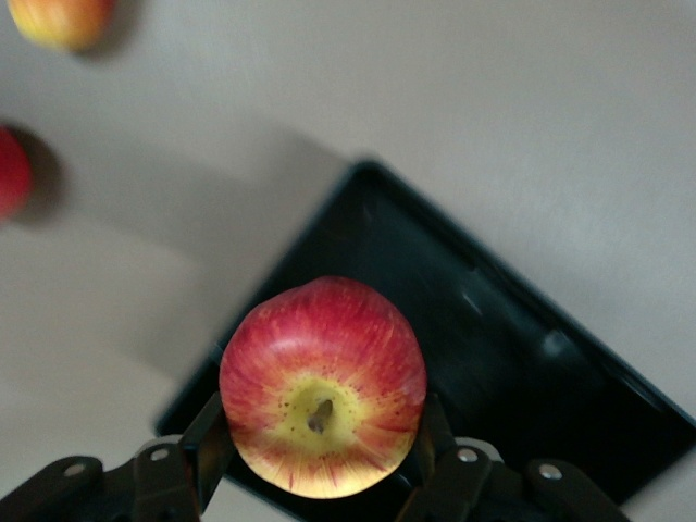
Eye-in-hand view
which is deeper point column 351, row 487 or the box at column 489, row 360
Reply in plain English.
The box at column 489, row 360 lies farther out.
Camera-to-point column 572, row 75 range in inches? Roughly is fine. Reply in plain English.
13 in or so.
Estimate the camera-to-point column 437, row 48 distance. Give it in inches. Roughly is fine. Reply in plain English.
12 in.
